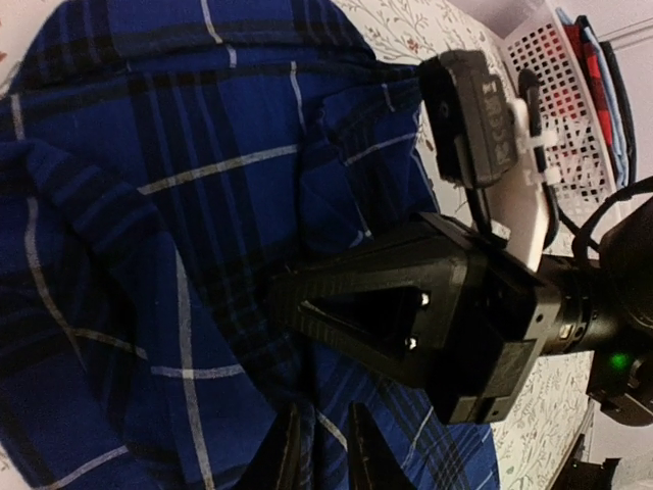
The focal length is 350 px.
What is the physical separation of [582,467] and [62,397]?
0.737 metres

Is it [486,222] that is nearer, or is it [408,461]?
[486,222]

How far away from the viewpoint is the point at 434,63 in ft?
0.376

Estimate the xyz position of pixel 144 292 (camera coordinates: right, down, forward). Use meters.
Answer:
(-0.058, 0.017, 0.102)

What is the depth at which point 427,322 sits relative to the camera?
130 millimetres

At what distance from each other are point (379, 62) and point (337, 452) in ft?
0.654

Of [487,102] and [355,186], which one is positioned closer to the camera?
[487,102]

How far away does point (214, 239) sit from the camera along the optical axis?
0.426ft

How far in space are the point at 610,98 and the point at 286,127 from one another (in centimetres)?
36.8

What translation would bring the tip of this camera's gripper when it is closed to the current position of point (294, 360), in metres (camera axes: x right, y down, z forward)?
(-0.013, 0.003, 0.057)

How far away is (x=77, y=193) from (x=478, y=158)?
0.135 meters

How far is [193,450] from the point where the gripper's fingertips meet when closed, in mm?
52

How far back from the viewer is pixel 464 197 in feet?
0.882

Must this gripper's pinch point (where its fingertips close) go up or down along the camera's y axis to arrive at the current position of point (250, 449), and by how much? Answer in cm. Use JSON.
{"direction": "down", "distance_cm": 2.3}

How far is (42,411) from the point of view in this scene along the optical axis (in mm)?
83

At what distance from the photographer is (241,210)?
134 millimetres

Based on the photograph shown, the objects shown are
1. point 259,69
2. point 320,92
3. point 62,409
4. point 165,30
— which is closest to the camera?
point 62,409

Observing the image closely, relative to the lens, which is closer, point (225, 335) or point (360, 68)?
point (225, 335)

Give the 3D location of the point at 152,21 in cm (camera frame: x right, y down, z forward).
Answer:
(-6.9, -8.8, 11.0)

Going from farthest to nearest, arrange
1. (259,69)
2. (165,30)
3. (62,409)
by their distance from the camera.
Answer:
1. (259,69)
2. (165,30)
3. (62,409)

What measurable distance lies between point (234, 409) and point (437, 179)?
0.694ft

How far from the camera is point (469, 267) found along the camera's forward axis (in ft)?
0.408

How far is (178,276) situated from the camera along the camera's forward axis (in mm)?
103

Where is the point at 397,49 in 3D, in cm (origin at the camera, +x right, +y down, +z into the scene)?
(5.9, -15.3, 24.6)

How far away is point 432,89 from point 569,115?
33.6 centimetres

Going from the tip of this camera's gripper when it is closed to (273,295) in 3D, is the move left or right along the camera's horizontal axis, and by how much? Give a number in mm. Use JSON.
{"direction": "left", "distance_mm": 20}

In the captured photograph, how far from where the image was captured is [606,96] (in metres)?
0.271
